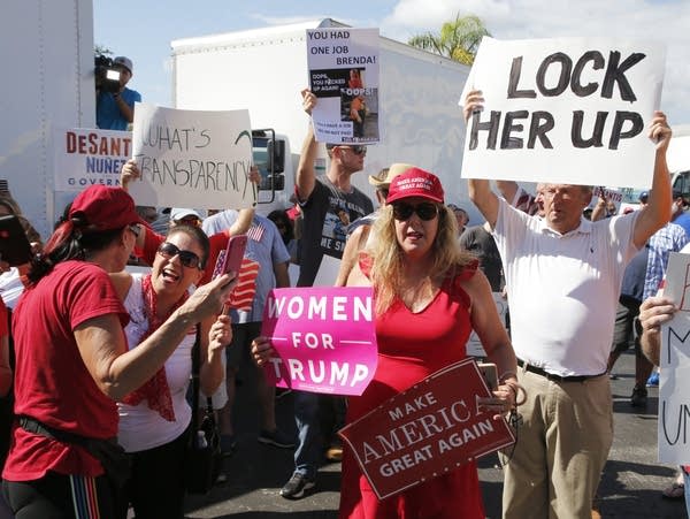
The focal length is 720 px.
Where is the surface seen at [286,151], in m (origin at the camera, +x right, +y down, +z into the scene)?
(-0.79, -1.47, 9.85)

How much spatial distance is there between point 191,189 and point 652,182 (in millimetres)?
2591

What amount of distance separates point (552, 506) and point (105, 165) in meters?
4.08

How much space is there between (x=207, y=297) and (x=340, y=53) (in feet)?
8.59

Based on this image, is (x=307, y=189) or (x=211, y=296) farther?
(x=307, y=189)

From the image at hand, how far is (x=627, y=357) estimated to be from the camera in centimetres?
988

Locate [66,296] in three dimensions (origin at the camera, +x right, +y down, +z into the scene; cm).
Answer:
(-83, 11, 214)

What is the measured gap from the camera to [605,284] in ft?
10.5

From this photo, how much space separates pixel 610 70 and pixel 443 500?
1.89 meters

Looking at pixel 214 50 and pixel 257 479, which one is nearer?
pixel 257 479

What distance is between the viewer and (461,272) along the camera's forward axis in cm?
274

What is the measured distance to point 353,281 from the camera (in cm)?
296

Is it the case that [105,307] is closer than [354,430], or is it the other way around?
[105,307]

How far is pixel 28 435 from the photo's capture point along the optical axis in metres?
2.25

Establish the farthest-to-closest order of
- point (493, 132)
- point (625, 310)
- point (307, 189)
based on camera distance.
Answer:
point (625, 310) > point (307, 189) > point (493, 132)

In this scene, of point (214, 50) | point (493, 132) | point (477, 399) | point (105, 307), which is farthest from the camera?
point (214, 50)

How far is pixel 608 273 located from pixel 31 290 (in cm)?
235

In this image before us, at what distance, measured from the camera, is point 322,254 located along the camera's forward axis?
453 centimetres

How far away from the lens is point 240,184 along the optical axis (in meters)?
4.34

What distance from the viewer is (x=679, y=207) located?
32.5 ft

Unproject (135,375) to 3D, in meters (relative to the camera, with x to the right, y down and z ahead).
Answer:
(-0.60, 0.33, 2.05)

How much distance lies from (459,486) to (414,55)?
8.69 m

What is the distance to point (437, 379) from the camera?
99.4 inches
